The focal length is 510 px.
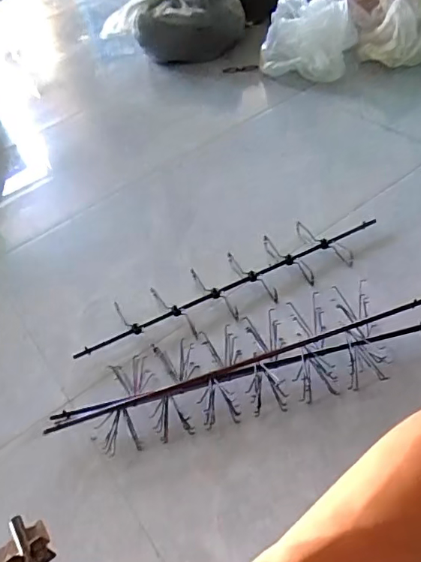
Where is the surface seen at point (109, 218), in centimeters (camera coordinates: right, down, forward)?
(-23.8, -14.6, 121.8)

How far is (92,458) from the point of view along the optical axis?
0.876m

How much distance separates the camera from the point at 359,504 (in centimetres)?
34.2

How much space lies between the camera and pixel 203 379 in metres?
0.890

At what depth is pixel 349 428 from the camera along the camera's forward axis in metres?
0.856

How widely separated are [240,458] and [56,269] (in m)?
0.606

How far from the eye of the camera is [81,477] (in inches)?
33.55

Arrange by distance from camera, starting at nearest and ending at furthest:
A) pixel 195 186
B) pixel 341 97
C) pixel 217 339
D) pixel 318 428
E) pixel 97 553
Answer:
pixel 97 553, pixel 318 428, pixel 217 339, pixel 195 186, pixel 341 97

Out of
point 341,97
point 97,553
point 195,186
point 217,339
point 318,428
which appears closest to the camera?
point 97,553

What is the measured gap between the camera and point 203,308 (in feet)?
3.439

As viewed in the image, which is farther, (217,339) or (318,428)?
(217,339)

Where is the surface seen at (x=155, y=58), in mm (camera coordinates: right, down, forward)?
(-190, -777, 1803)

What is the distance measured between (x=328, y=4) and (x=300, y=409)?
1.400 metres

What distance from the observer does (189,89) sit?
178.1cm

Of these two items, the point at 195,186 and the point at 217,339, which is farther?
the point at 195,186

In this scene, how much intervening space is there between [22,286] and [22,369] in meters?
0.209

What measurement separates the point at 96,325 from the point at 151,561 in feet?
1.630

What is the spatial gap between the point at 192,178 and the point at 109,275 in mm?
305

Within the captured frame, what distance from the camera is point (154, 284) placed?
110.6 centimetres

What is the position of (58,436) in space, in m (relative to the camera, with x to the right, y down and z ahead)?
(-0.256, 0.263, 0.876)

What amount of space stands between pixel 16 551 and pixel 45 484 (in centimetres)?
41.6

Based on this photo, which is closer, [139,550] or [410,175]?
[139,550]

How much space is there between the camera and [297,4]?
1633mm
